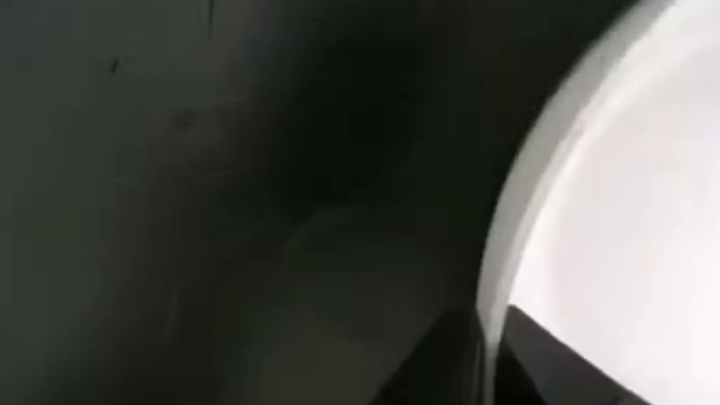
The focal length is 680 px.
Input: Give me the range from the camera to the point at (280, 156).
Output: 5.9in
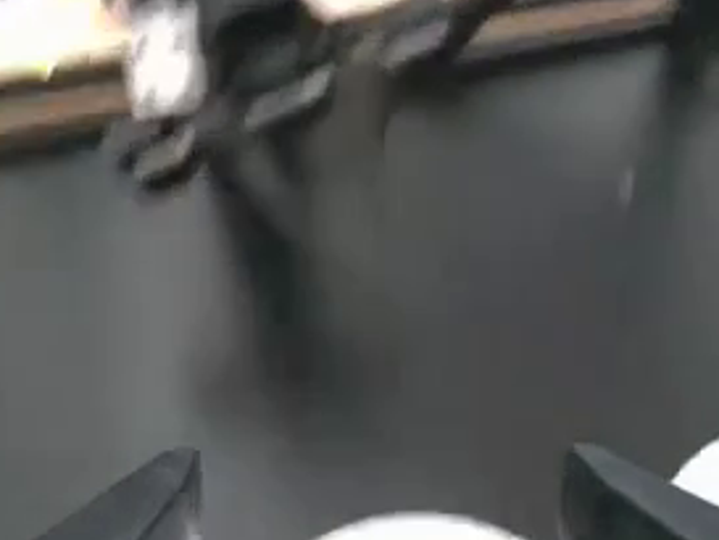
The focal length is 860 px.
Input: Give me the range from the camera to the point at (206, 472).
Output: 18.6in
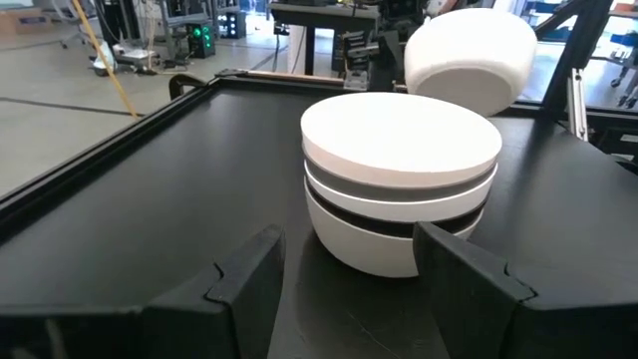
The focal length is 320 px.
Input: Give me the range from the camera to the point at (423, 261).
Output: 3.9in
